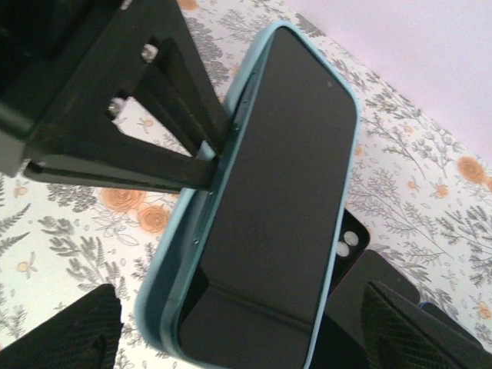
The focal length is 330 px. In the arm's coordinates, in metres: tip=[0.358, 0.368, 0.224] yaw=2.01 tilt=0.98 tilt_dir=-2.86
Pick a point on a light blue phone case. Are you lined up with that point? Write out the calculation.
Light blue phone case: at (167, 289)
Where the gripper would land if lowered vertically: (232, 314)
Gap right in the picture ≈ -0.023 m
Gap up in the picture ≈ 0.007 m
Picture right, in the arm's axes = (cos(yaw), sin(yaw)) = (cos(2.01), sin(2.01)) = (-0.425, 0.905)
Picture up, in the arm's axes = (-sin(yaw), cos(yaw)) = (-0.905, -0.425)
Move = gap right · picture right + gap up · picture up = -0.023 · (-0.425, 0.905) + 0.007 · (-0.905, -0.425) = (0.003, -0.024) m
New position = tip + move = (0.358, 0.368) + (0.003, -0.024) = (0.361, 0.344) m
Distance to move = √(0.003² + (-0.024)²) = 0.024 m
Lined up (within 0.02 m)? 0.024 ≥ 0.02, so no
